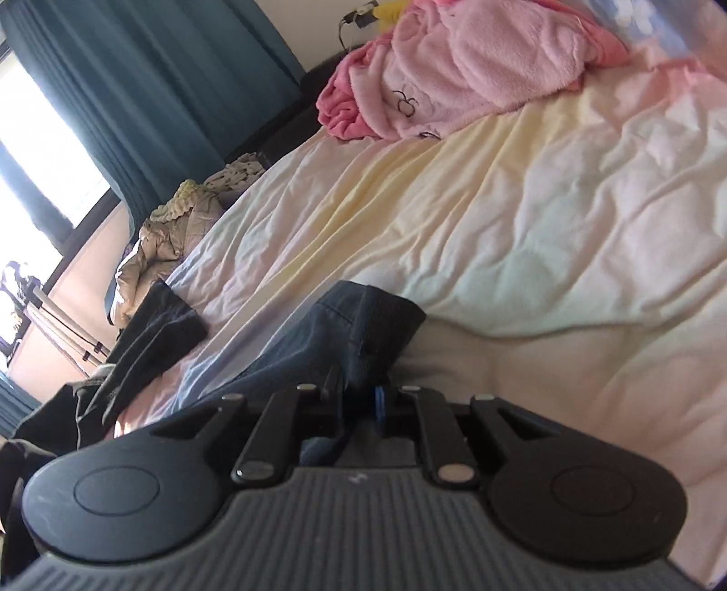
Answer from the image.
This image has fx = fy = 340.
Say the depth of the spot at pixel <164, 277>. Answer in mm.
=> about 1048 mm
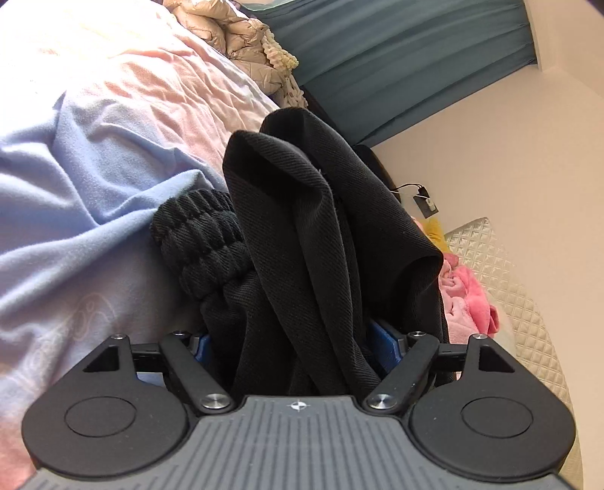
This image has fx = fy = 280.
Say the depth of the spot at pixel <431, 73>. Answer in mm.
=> about 1412 mm
